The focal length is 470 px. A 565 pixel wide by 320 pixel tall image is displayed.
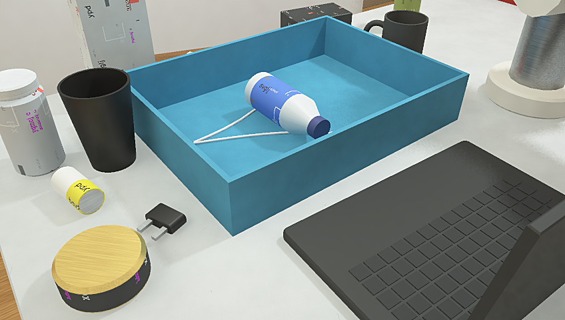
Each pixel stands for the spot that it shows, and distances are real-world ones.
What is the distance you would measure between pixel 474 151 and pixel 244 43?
0.387 metres

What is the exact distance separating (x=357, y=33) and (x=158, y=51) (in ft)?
2.027

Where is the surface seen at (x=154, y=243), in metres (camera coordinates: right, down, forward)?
(-0.136, 0.088, 0.496)

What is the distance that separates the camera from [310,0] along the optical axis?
4.678 feet

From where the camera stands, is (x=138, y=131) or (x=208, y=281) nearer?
(x=208, y=281)

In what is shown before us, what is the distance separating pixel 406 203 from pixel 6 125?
18.35 inches

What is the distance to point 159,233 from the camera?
496mm

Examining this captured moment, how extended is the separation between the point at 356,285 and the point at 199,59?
43.7 cm

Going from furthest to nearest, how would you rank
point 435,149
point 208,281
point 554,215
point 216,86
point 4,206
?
1. point 216,86
2. point 435,149
3. point 4,206
4. point 208,281
5. point 554,215

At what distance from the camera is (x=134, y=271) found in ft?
1.392

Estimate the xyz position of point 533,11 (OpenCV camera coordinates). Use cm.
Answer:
(34.8, -20.6, 64.8)

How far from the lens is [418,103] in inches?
23.98

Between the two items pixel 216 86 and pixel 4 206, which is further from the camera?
pixel 216 86

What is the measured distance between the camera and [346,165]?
0.574 metres

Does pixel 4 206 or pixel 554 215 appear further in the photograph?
pixel 4 206

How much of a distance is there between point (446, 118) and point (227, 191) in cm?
37.2

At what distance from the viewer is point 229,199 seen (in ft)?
1.549

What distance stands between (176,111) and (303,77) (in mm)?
230

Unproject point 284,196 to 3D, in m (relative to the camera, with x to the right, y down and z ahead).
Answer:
(0.002, 0.041, 0.526)

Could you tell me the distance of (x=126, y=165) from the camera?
1.966ft

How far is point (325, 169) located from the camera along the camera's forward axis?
21.66 inches

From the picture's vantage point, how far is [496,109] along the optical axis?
72.7cm

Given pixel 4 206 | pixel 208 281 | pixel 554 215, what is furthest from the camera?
pixel 4 206
